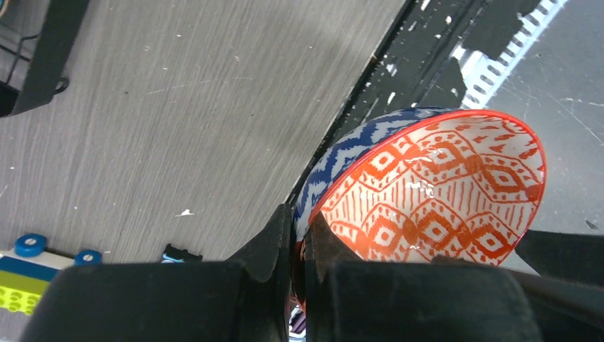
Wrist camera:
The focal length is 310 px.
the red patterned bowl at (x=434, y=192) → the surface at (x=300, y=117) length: 18.7 cm
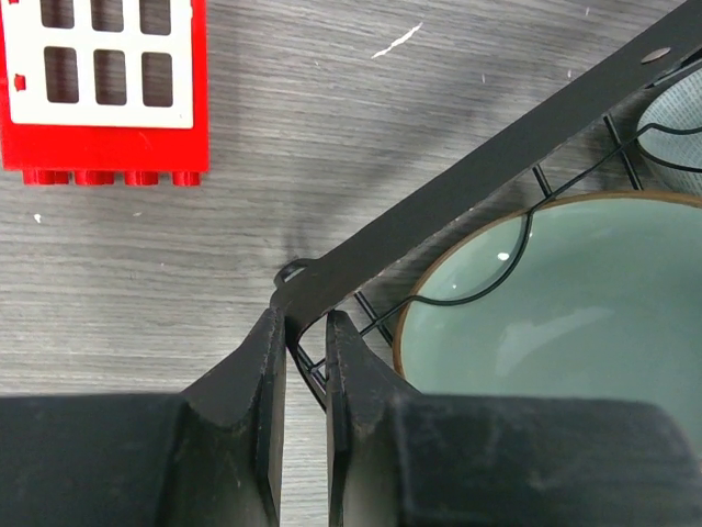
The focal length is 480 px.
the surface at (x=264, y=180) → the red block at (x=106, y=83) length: 6.8 cm
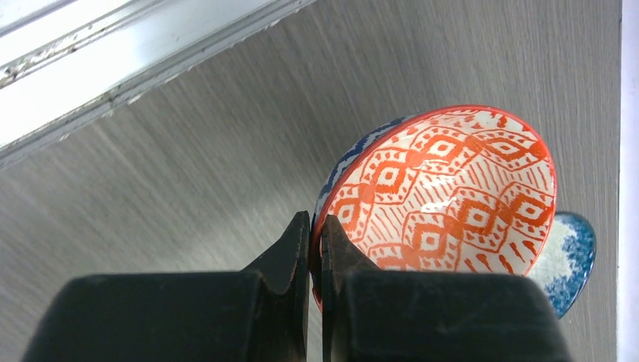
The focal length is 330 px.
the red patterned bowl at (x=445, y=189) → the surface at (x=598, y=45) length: 20.3 cm
